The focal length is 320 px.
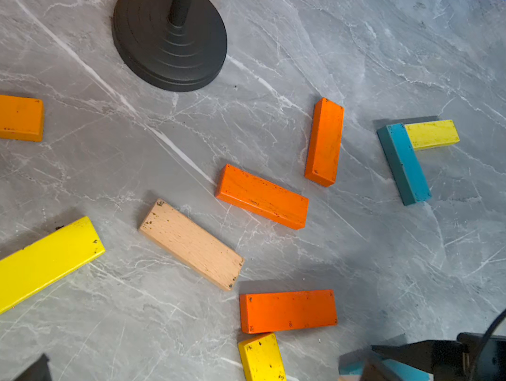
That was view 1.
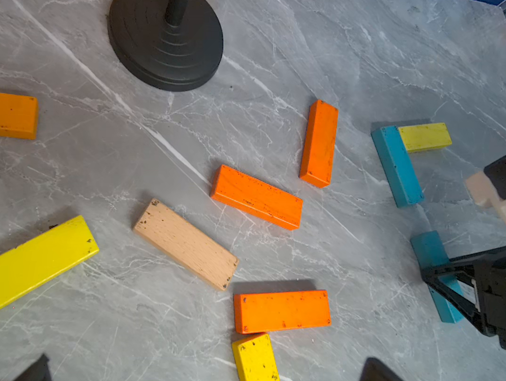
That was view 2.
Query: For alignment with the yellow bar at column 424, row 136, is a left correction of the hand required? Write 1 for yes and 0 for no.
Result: 0
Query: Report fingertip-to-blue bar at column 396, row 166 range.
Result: 35.7 cm
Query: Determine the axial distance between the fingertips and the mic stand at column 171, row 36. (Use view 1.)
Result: 26.6 cm
